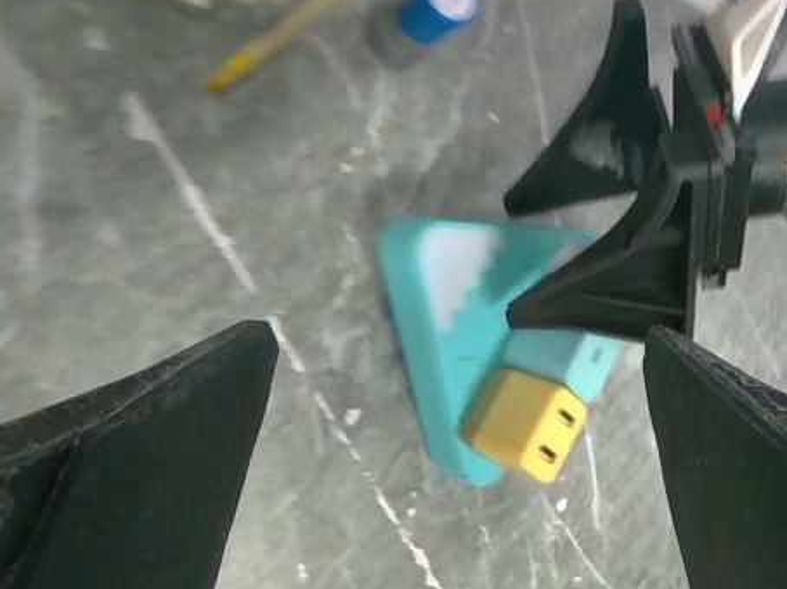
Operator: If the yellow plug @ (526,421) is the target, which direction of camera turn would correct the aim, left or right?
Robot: right
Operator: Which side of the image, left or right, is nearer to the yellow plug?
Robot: right
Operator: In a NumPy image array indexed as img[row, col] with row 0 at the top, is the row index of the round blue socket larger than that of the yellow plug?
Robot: no
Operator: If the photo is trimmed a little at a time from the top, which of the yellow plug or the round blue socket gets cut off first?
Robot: the round blue socket
